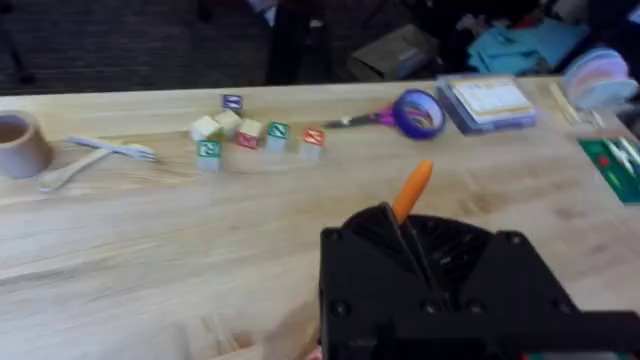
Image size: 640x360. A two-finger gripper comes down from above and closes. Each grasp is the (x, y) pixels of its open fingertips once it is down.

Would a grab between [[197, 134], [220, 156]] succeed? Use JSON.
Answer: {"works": false, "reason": "too_narrow"}

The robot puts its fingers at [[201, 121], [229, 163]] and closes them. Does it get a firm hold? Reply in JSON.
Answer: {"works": true}

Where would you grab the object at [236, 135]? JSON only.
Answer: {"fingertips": [[187, 127], [230, 161]]}

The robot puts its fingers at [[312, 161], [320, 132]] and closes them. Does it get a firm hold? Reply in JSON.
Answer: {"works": true}

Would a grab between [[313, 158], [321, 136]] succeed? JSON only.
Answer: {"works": true}

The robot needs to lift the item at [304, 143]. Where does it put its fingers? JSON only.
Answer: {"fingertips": [[295, 140], [327, 149]]}

